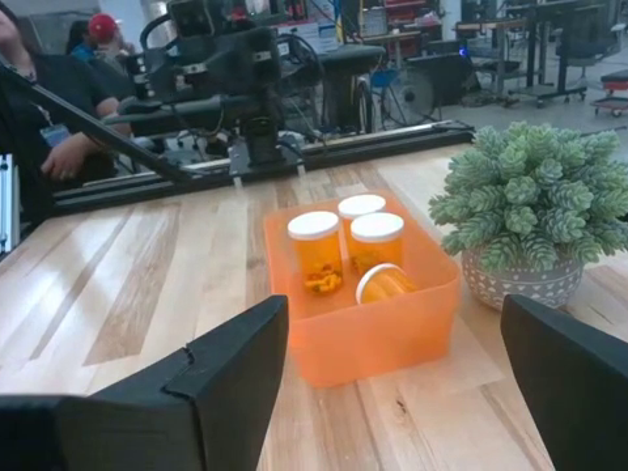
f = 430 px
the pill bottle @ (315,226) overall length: 73 mm
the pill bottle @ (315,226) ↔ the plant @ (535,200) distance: 178 mm
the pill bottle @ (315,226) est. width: 37 mm
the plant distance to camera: 290 mm
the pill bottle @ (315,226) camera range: 371 mm
